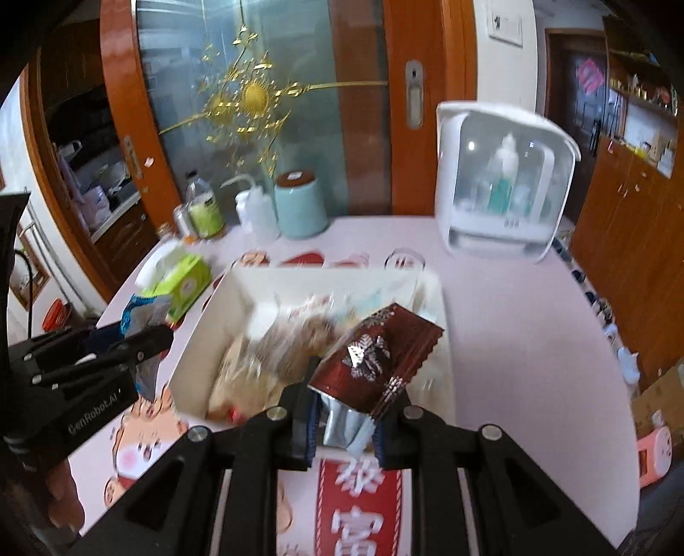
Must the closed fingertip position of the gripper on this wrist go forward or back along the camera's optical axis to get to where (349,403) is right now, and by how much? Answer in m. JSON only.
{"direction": "back", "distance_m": 0.055}

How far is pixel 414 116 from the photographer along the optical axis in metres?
0.452

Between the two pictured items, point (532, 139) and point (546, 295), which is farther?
point (546, 295)

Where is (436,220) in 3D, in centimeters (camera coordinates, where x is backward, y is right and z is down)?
(-59.2, 22.9, -18.0)

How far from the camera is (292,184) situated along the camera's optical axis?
50.2cm

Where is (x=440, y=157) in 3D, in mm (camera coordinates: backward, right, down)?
(-424, 186, -261)

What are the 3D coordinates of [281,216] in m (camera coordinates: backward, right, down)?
(-0.550, -0.136, -0.173)

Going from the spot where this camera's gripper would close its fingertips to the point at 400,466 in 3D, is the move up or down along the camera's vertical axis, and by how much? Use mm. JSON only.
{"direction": "down", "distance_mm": 17}

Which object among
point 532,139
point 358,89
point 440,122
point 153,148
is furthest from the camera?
point 153,148

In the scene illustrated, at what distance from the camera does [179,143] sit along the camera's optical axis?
516mm

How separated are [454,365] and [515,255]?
0.299 meters

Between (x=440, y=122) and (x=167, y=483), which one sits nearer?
(x=167, y=483)

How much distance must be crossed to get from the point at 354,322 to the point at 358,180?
42.6 centimetres

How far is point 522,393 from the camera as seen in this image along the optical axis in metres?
0.284

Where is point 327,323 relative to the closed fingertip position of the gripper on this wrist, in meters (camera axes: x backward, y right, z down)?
(-0.194, -0.020, 0.000)

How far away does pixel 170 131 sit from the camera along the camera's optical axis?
0.485 metres

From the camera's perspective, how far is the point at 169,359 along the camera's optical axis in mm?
376

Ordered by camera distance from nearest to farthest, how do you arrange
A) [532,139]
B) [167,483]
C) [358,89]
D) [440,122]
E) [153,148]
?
[167,483] < [532,139] < [440,122] < [358,89] < [153,148]

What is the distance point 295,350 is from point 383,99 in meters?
0.528

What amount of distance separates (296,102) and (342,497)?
0.701 m

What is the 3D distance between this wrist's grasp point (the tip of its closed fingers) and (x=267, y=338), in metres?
0.239

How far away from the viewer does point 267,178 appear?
1.970 ft

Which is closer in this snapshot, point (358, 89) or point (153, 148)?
point (358, 89)

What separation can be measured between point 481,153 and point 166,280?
0.614 metres

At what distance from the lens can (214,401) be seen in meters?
0.295

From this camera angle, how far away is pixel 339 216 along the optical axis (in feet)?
2.232

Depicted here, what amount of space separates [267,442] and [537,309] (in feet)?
1.606
